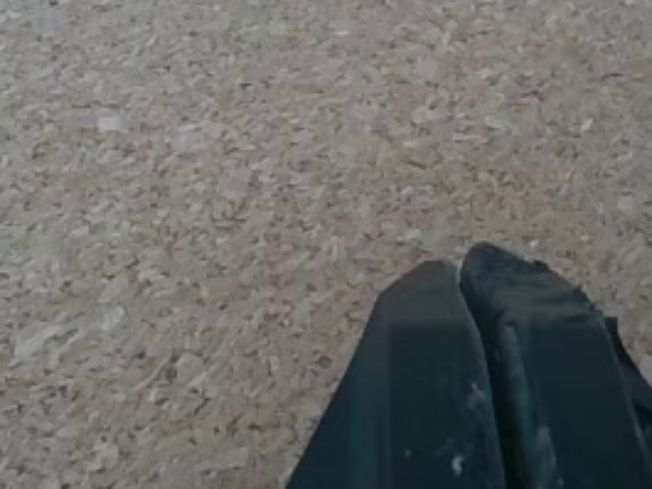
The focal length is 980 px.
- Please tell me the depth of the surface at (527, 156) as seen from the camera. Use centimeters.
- In camera coordinates, the surface at (527, 156) has a depth of 12.5cm.
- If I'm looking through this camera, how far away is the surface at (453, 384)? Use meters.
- The camera sees the surface at (453, 384) at a depth of 0.073m.
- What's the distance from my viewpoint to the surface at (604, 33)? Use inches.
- In this image, the depth of the surface at (604, 33) is roughly 5.5in.
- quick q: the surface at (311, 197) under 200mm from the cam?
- yes
